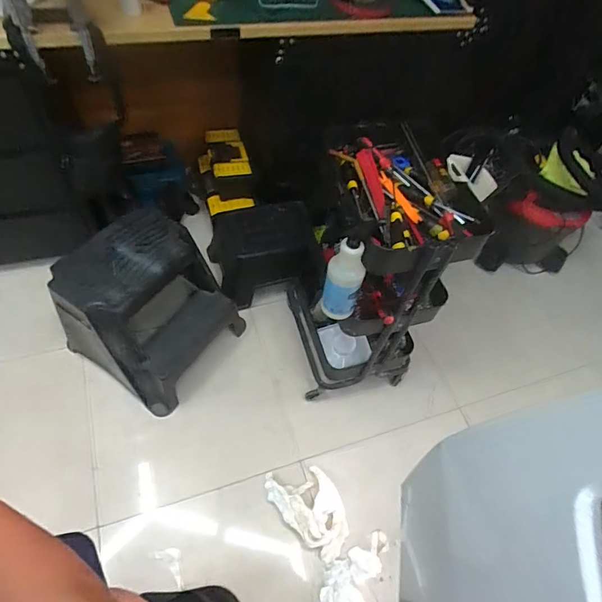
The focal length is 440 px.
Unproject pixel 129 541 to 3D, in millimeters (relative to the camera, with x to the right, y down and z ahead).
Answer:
(-495, 693, 1269)

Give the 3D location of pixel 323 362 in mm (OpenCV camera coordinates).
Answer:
(75, 208, 1490)

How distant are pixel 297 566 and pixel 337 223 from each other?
3.310 feet

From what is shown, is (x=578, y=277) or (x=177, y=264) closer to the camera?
(x=177, y=264)

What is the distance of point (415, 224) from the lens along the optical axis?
1.041m

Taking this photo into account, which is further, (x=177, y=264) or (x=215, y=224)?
(x=215, y=224)

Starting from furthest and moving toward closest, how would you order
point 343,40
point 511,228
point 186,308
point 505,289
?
point 505,289 → point 511,228 → point 186,308 → point 343,40

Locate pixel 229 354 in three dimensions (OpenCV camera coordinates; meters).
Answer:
(-0.265, 0.197, 1.629)

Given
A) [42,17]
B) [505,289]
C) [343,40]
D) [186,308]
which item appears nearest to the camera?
[42,17]

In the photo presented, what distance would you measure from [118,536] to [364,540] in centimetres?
71.5

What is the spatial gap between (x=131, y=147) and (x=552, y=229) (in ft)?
5.578

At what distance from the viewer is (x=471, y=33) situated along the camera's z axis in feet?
4.603

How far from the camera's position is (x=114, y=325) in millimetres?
1268

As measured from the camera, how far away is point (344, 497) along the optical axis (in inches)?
53.12

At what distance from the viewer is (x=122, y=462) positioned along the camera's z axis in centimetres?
140.4

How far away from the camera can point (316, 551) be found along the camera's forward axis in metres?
1.268

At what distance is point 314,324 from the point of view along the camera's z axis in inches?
59.51

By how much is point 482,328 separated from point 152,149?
1.683 m

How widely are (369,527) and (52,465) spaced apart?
3.309ft

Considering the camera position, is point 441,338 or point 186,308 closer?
point 186,308

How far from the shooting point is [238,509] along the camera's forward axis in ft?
4.275

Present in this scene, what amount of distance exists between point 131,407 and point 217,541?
515mm

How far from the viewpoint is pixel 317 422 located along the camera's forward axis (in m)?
1.503
